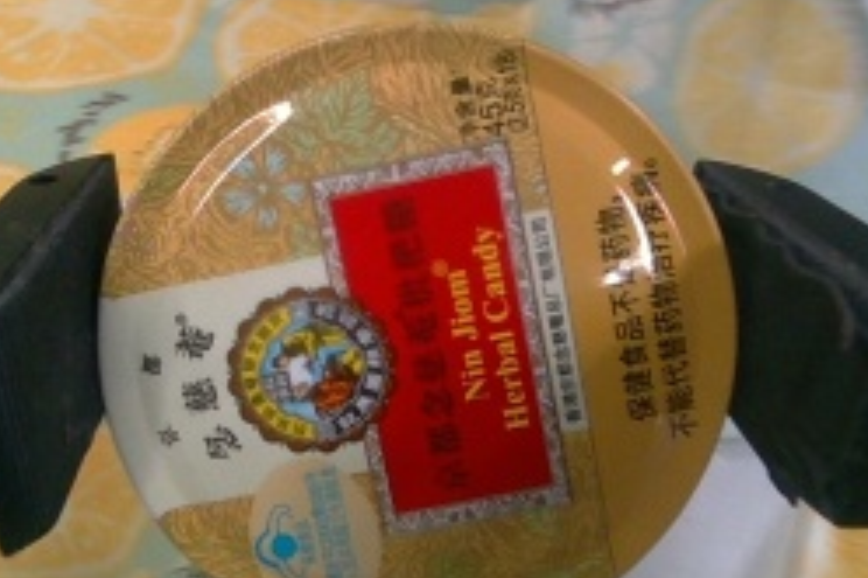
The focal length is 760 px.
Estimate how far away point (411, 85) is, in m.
0.091
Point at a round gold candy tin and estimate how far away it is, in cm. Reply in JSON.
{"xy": [418, 303], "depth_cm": 9.3}
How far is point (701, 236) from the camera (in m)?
0.092
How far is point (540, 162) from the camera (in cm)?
9.1
